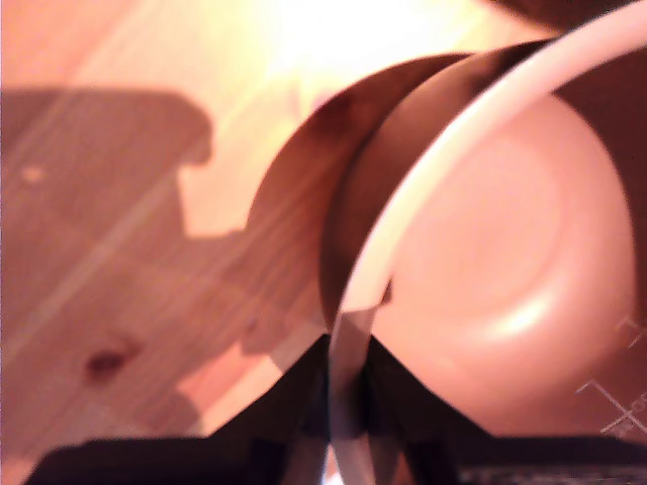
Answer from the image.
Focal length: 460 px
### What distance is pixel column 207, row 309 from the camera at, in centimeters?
21.7 centimeters

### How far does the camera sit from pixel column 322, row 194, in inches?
8.1 inches

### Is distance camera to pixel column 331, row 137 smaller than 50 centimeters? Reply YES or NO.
YES

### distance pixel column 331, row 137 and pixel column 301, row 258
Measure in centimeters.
5.7 centimeters

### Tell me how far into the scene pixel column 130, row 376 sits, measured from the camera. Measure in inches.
8.8 inches

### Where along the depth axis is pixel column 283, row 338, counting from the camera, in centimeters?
22.9 centimeters

